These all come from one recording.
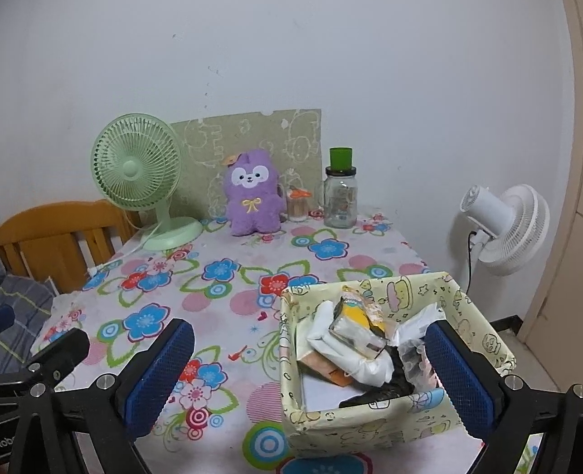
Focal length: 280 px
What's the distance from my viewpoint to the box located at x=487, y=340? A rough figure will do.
I'd say 20 centimeters.
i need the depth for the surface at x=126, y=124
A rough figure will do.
Around 47 centimeters.
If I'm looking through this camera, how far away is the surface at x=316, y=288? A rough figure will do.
The camera is 29 centimeters from the surface at x=316, y=288.
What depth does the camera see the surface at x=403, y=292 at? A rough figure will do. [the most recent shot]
30 centimeters or so.
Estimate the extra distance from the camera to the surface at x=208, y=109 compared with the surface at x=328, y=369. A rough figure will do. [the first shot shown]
by 42 centimeters
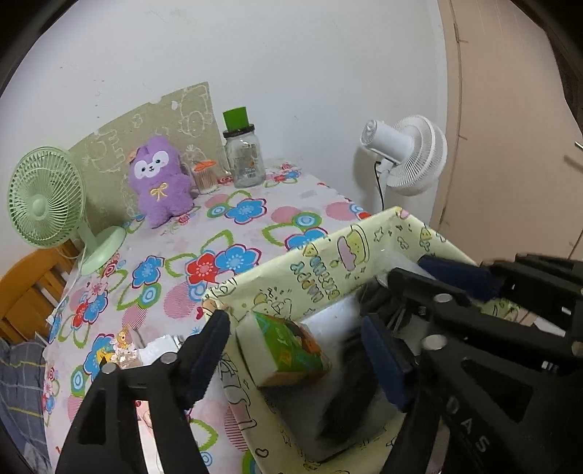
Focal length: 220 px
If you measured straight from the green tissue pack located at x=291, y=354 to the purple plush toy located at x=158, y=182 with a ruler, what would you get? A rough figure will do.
The distance is about 46 centimeters.
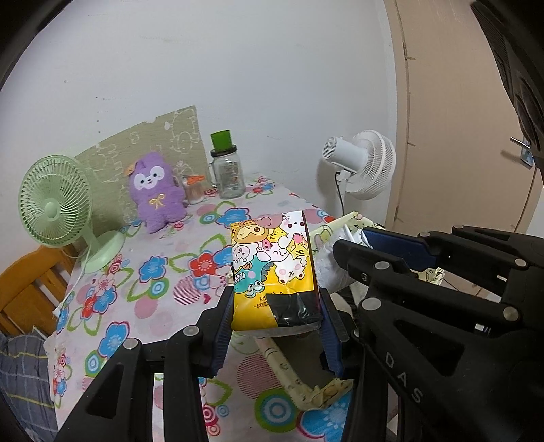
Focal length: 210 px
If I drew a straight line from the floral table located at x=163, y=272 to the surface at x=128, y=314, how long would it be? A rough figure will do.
roughly 11 centimeters
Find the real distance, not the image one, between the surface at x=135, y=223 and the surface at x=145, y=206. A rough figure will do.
Approximately 14 centimeters.
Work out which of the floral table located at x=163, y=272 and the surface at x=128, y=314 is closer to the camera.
the surface at x=128, y=314
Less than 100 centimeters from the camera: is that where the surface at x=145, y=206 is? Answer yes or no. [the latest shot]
Yes.
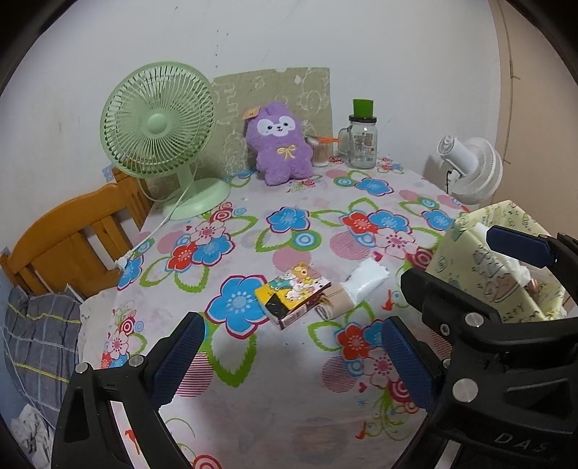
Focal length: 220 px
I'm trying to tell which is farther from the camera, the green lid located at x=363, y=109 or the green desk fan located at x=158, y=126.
My answer is the green lid.
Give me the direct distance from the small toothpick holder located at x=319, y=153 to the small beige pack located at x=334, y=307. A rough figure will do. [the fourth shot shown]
Approximately 45 centimeters.
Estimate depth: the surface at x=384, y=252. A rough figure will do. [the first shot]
It's roughly 55 centimeters from the lens.
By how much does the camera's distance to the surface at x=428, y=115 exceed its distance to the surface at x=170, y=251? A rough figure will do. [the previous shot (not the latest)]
About 29 centimeters.
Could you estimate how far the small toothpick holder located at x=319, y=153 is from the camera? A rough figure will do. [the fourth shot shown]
The depth is 54 centimeters.
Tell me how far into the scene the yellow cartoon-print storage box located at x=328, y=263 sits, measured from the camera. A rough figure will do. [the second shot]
It's roughly 19 centimeters from the lens.
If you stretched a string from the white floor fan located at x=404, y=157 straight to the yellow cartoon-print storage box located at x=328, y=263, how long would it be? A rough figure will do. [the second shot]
60 centimeters or so.
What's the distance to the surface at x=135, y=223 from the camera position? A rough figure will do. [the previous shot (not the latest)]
The surface at x=135, y=223 sits about 55 centimeters away.
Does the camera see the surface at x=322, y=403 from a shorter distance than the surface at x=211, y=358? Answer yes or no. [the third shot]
No.
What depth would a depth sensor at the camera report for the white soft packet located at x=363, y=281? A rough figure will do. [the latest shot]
Estimated at 24 centimeters.
